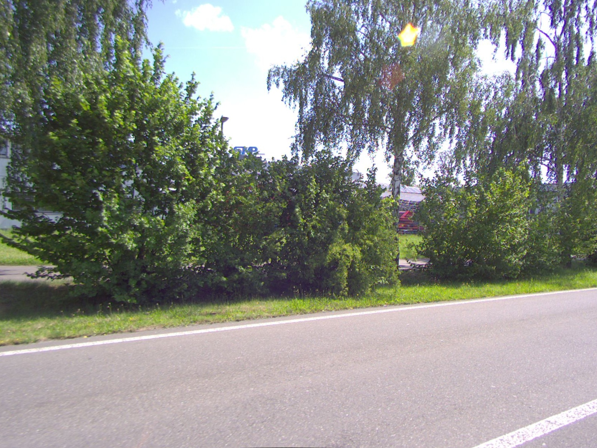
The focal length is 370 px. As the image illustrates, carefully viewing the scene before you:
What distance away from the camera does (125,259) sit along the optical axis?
6727 mm

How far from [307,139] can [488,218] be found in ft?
19.4

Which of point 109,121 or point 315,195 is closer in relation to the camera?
point 109,121

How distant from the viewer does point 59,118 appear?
6.51 m

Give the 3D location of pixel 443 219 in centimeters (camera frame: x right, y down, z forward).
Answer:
(415, -12, 1067)

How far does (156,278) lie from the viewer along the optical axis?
23.5 ft

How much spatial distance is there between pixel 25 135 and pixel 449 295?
8530mm

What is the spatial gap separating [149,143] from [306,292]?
4.45 meters

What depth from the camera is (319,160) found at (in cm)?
917

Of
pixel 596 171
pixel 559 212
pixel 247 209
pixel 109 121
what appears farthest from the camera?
pixel 596 171

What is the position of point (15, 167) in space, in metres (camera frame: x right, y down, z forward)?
(-5.12, -0.99, 6.53)

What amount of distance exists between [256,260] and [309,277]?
1275mm

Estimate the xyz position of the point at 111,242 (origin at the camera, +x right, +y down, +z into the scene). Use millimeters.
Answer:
(-3239, 308, 6263)

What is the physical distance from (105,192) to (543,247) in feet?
43.4

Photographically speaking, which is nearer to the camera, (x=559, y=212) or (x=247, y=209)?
(x=247, y=209)

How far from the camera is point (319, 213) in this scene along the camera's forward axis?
861cm

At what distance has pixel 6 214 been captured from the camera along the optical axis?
6766 mm

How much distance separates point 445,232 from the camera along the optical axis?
10.9 metres

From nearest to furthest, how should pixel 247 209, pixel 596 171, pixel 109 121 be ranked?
pixel 109 121 → pixel 247 209 → pixel 596 171

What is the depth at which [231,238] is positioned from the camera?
8.80m

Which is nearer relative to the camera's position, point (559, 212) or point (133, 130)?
point (133, 130)

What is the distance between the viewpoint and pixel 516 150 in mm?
14539

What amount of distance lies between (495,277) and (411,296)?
492 centimetres
